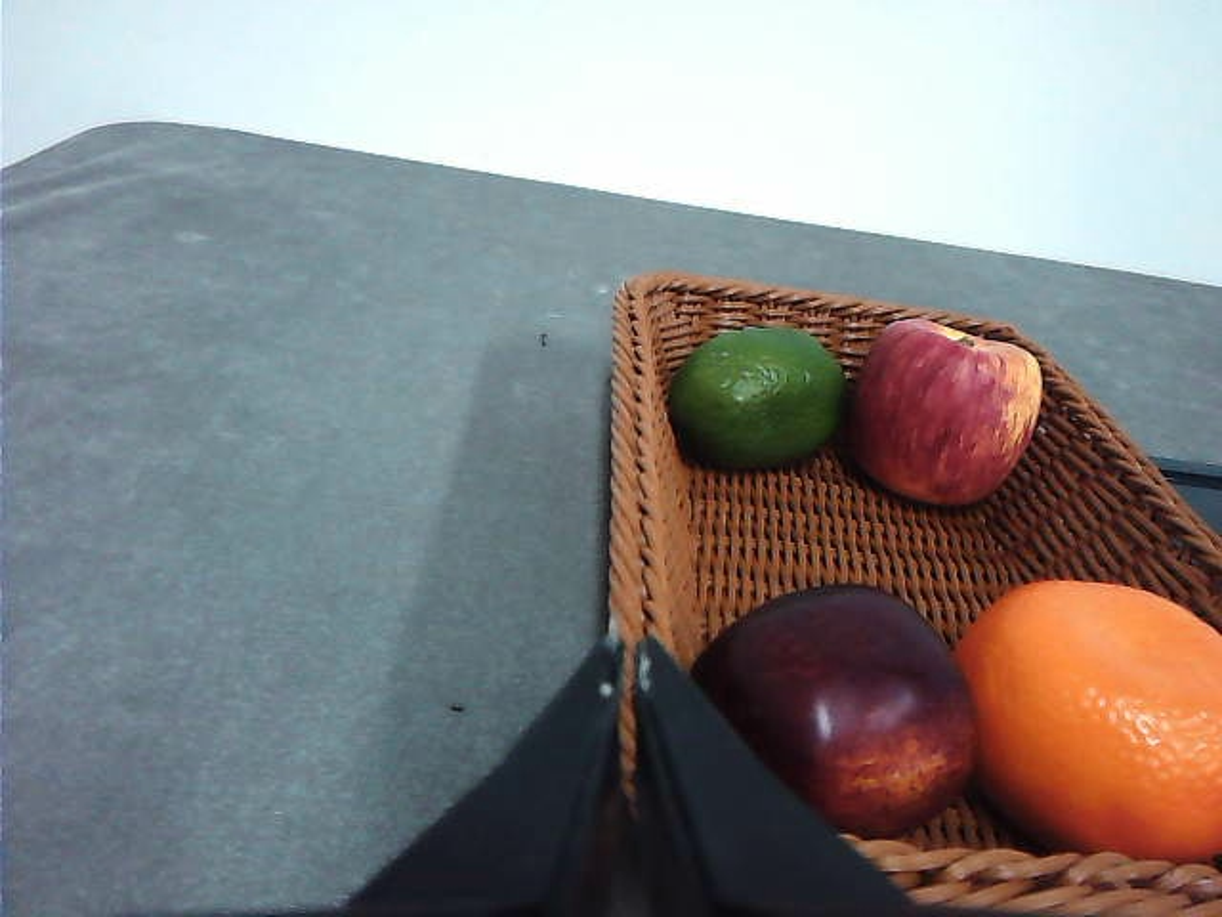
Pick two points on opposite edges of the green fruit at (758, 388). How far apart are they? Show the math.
Real span ≈ 5.6 cm
Edge pixels: (758, 327), (758, 467)
Span in the image = 467 - 327 = 140 px
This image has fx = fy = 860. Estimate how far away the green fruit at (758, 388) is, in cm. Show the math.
Distance = focal length × real span / span in the image = 860 × 5.6 / 140 = 34.4 cm
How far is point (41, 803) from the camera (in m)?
0.21
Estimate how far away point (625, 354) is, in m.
0.32
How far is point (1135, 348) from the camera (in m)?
0.60
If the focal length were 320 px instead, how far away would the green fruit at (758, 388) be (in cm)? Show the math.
Distance = focal length × real span / span in the image = 320 × 5.6 / 140 = 12.8 cm
